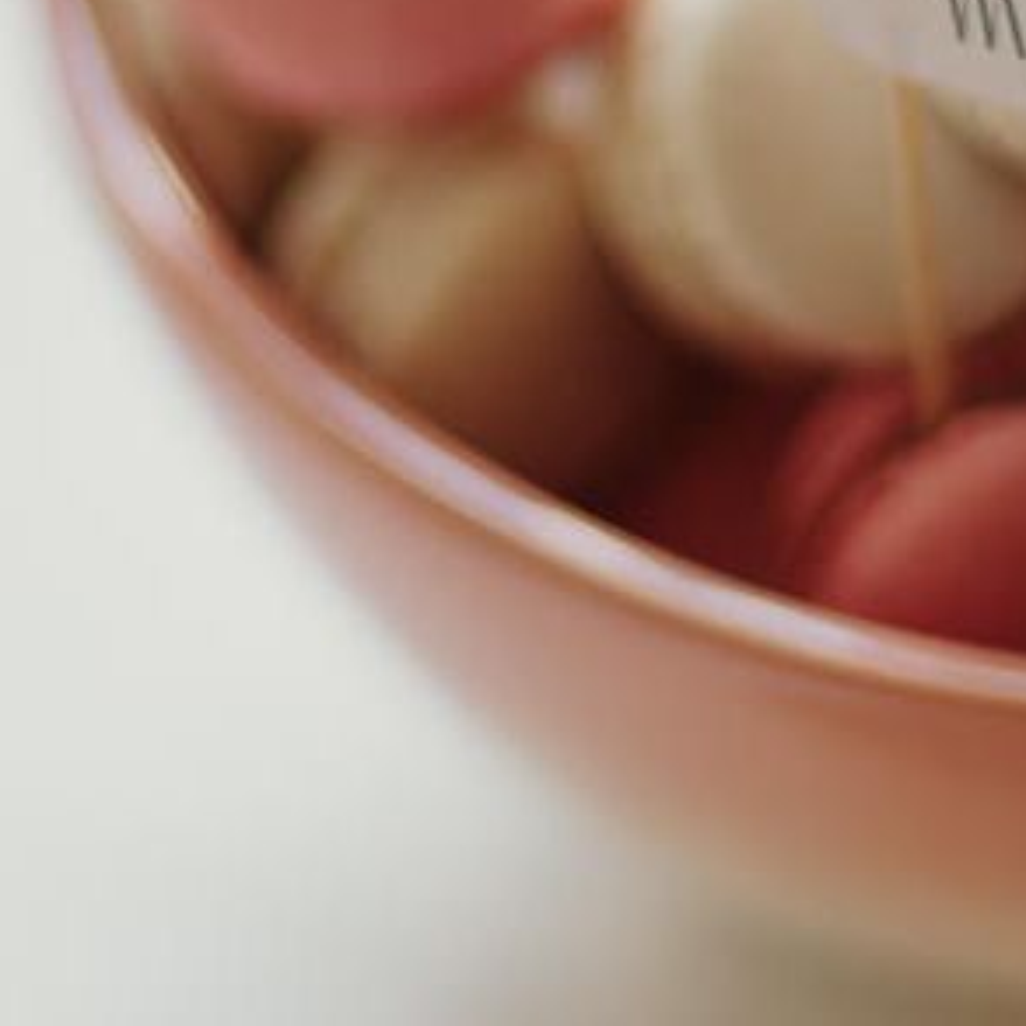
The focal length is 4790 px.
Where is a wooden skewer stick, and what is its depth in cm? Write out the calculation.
Pixel: (919, 260)
Edge pixels: (898, 78), (933, 425)
Size in the image = sqrt((933 - 898)**2 + (425 - 78)**2) = 349 px
Physical size ~ 3.2 cm
Depth = focal length * physical size / size in the image = 4790 * 3.2 / 349 = 43.9 cm
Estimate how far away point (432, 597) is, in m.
0.421
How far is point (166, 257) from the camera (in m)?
0.438
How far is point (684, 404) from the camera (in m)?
0.483
